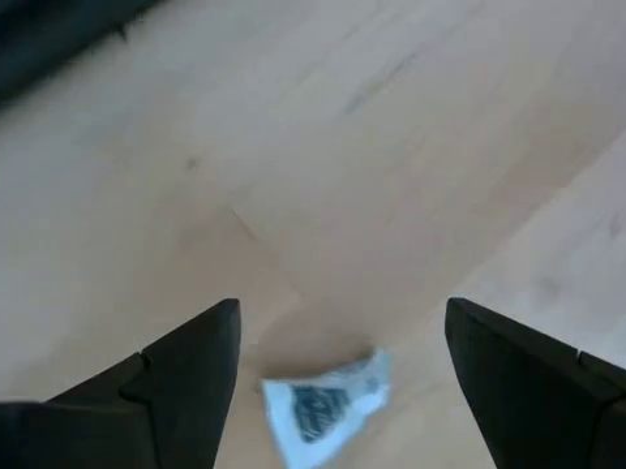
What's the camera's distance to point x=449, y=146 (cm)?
17.8 cm
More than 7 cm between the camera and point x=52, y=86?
Yep
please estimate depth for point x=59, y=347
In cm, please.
13.4 cm
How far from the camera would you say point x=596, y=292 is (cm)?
22.3 cm
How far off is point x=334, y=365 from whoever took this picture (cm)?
17.3 cm
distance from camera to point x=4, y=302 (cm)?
12.7 cm
